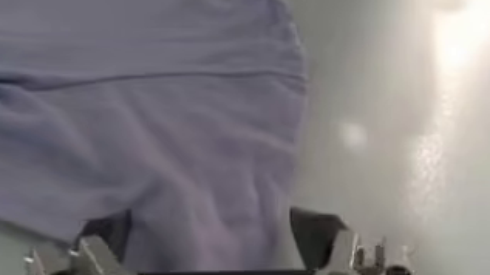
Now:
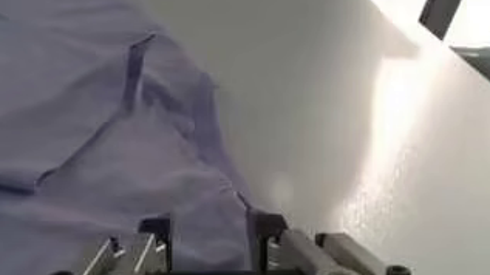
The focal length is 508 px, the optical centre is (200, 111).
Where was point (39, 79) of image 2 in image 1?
[92, 46]
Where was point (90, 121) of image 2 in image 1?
[148, 81]
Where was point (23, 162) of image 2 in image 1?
[88, 120]
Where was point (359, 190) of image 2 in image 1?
[427, 134]
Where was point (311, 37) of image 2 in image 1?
out of view
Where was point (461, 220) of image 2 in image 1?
out of view
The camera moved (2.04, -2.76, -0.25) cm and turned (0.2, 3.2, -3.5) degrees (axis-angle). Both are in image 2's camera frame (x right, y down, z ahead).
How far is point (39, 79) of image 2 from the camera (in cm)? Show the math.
Same point in image 1: (92, 46)
Lens distortion: small
Without the rotation = (92, 46) rotated by (-0.2, -3.2, 3.5) degrees = (66, 40)
Disparity in y = 40 − 79 = -39 px
Pixels from centre = 40 − 111 = -71 px
Depth = (focal length × move down − pixels from centre × move ahead) / disparity = (508 × (-2.76) − (-71) × (-0.25)) / (-39) = (-1402.08 − 17.75) / (-39) = -1419.83 / (-39) = 36.4 cm
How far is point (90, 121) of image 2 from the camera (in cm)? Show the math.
Same point in image 1: (148, 81)
Lens distortion: small
Without the rotation = (148, 81) rotated by (-0.2, -3.2, 3.5) degrees = (121, 79)
Disparity in y = 79 − 121 = -42 px
Pixels from centre = 79 − 111 = -32 px
Depth = (focal length × move down − pixels from centre × move ahead) / disparity = (508 × (-2.76) − (-32) × (-0.25)) / (-42) = (-1402.08 − 8) / (-42) = -1410.08 / (-42) = 33.6 cm
